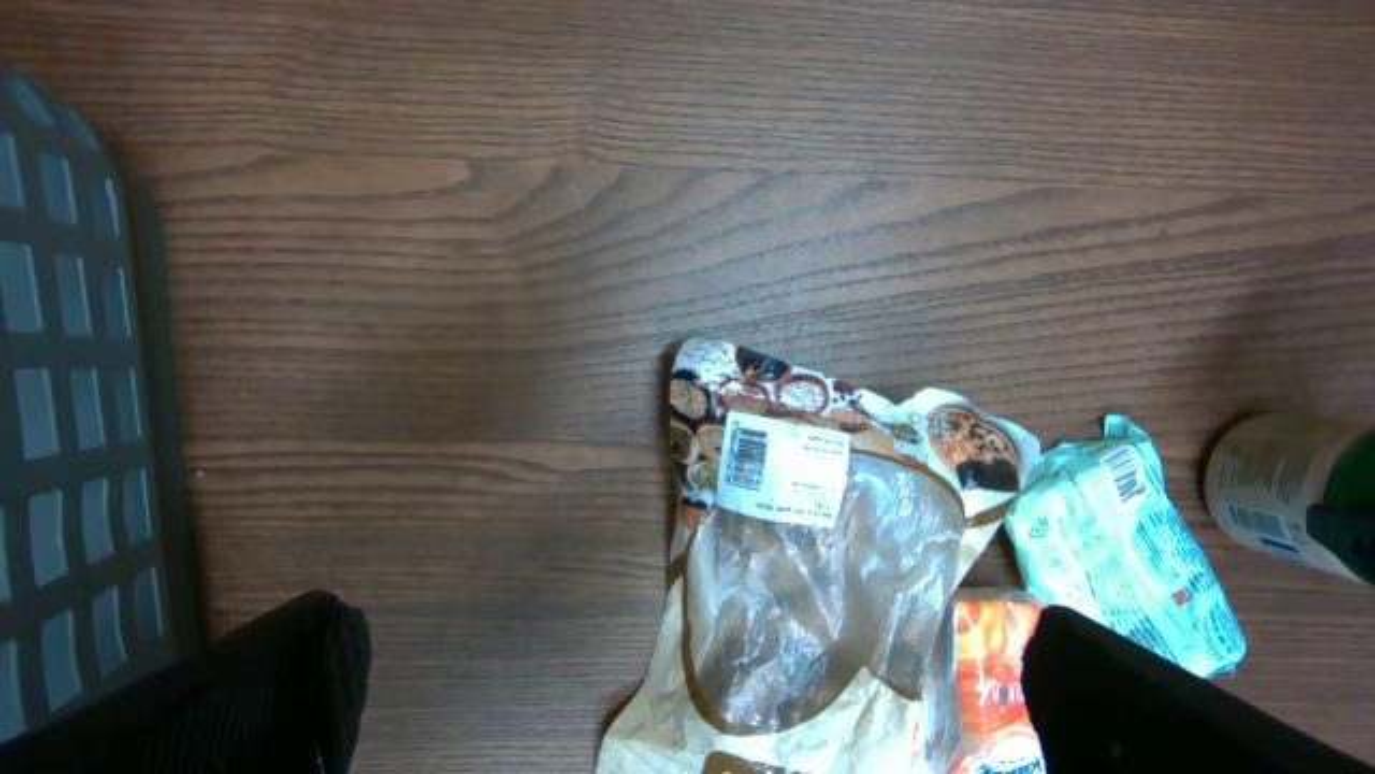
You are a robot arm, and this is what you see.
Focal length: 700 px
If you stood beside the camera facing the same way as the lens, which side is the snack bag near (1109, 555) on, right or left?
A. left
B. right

B

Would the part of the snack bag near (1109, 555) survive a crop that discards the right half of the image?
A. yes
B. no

B

